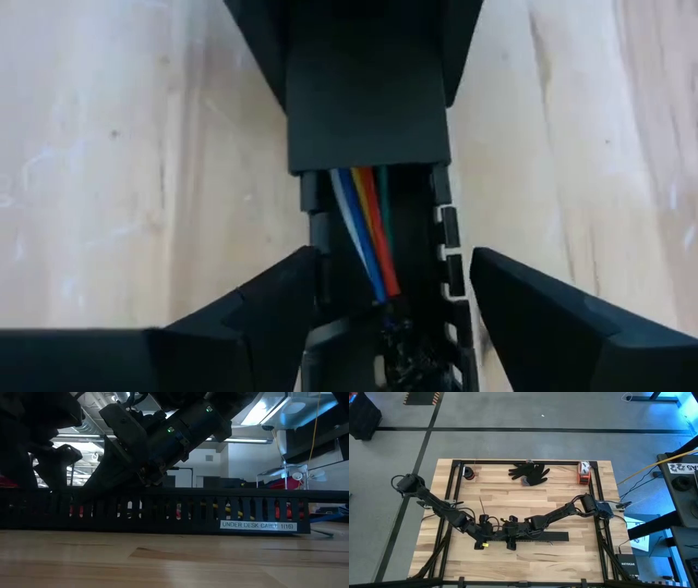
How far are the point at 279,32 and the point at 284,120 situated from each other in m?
0.052

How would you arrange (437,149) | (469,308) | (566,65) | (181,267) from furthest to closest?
(566,65), (181,267), (437,149), (469,308)

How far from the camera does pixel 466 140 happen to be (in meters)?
0.165

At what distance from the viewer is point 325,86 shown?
0.371 ft

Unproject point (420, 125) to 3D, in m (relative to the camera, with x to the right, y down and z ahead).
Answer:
(0.021, -0.023, 0.110)

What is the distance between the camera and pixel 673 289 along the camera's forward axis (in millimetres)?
160

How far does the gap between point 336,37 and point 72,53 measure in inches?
5.23

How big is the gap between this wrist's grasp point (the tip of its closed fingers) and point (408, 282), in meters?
0.022

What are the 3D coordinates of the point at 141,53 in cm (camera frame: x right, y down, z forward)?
(-9.8, -6.8, 16.3)

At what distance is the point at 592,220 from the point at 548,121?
5.0cm

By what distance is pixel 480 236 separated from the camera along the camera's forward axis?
0.520 ft

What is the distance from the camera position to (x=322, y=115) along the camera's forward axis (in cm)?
11.2

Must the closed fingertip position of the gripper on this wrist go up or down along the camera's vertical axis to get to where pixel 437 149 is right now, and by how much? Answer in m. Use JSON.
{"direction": "up", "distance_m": 0.035}

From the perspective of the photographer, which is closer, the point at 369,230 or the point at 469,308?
the point at 469,308

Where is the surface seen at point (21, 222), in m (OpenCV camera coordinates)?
(-0.140, 0.010, 0.148)

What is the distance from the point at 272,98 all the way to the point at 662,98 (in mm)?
191

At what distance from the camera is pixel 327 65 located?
0.374 feet

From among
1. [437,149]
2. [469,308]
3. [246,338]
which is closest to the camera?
[246,338]

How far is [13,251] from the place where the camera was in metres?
0.146

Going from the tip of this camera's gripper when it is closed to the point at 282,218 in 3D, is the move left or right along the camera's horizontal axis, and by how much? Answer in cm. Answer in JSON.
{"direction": "left", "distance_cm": 4.1}

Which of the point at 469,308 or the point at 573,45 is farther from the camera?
the point at 573,45

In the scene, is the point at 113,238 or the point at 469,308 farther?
the point at 113,238

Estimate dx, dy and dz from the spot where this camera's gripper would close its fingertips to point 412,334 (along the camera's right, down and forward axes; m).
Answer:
(0.011, 0.028, 0.012)

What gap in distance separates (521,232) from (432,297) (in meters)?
0.064

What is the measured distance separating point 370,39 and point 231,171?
8.3 centimetres

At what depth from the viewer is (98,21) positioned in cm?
16.4

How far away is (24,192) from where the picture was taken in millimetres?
150
